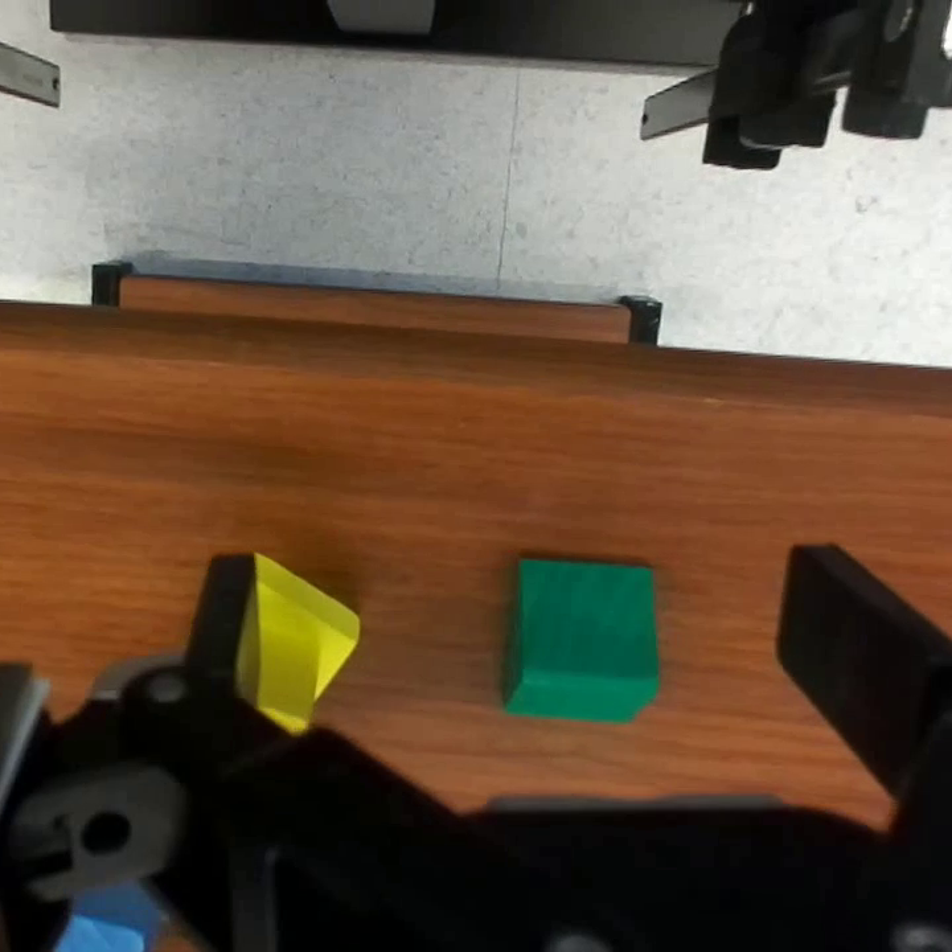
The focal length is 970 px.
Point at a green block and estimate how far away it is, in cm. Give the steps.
Pixel: (579, 676)
Edge pixels: (578, 718), (589, 563)
Apparent span = √((589 - 578)² + (718 - 563)²) = 155 px
Actual span ≈ 3.4 cm
Depth = focal length × actual span / apparent span = 970 × 3.4 / 155 = 21.3 cm
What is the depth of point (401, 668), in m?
0.23
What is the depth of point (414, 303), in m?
0.90
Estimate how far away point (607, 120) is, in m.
0.85
